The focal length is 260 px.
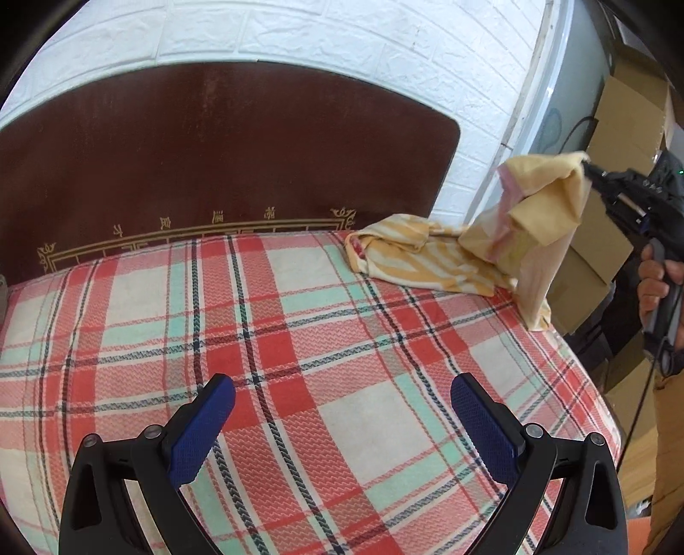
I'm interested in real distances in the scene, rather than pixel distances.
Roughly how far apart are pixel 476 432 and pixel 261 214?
359mm

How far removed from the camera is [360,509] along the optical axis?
15.7 centimetres

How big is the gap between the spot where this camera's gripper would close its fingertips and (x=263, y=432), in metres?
0.109

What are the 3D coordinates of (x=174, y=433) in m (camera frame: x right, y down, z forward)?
(-0.053, 0.042, 0.062)

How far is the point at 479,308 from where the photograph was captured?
0.366 meters

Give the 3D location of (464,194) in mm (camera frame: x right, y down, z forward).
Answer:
(296, -260, 558)

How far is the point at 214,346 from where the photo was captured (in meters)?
0.223

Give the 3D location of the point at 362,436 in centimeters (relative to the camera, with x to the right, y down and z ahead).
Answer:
(1.7, 11.5, 20.3)

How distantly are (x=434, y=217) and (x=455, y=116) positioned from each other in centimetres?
24.8

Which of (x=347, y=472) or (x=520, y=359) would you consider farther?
(x=520, y=359)

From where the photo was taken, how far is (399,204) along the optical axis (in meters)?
0.443

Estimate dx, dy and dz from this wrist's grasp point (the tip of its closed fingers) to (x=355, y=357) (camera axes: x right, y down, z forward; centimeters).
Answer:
(1.2, 2.1, 12.4)

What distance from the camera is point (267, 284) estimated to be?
0.937 ft

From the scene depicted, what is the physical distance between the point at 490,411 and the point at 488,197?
67.4 centimetres

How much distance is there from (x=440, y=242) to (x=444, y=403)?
297 millimetres

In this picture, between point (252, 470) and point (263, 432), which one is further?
point (263, 432)

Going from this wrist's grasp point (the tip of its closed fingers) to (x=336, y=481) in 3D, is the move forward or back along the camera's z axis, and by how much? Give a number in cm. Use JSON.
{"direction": "forward", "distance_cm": 4.0}

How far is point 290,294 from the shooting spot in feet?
0.937

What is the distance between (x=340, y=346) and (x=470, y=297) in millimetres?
237

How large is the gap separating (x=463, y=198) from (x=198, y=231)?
58.1 cm

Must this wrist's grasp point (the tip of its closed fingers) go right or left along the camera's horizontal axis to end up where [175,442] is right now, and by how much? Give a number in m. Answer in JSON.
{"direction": "left", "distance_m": 0.050}

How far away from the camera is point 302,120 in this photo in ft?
0.893

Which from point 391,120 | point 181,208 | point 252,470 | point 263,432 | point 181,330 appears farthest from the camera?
point 391,120

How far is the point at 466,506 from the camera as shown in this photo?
0.532 ft

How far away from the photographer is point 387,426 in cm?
21.3

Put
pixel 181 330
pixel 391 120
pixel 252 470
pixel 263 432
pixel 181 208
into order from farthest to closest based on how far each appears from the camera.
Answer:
pixel 391 120
pixel 181 208
pixel 181 330
pixel 263 432
pixel 252 470

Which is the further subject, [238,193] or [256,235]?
[256,235]
